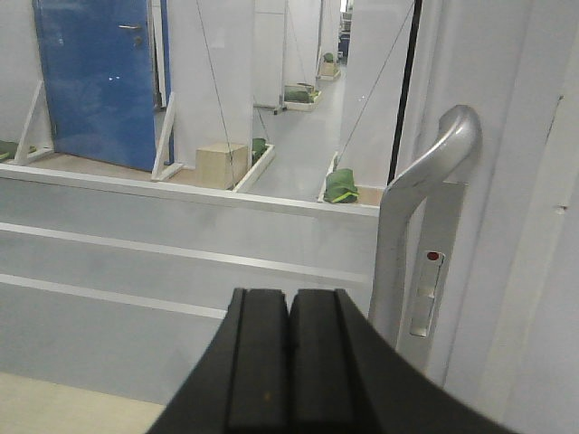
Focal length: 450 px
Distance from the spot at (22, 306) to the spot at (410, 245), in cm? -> 42.2
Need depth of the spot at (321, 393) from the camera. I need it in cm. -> 8.0
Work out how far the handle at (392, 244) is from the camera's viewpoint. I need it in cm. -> 32.8
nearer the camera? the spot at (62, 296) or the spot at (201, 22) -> spot at (201, 22)
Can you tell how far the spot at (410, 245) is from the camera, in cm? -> 37.1
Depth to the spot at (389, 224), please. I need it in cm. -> 32.3
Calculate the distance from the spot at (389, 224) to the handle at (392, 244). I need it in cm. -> 1.6
